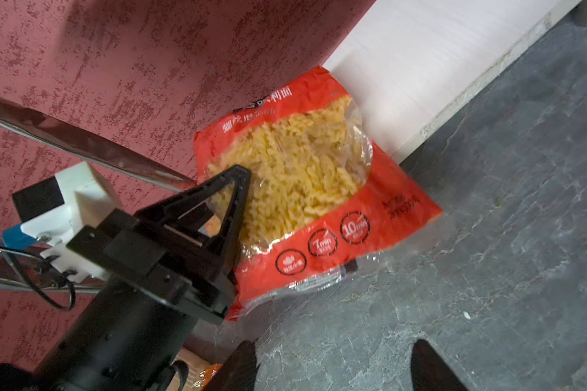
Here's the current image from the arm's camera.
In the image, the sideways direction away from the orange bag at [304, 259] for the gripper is right.
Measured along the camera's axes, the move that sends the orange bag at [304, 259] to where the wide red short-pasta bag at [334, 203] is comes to 2 centimeters right, 4 centimeters up and 1 centimeter forward.
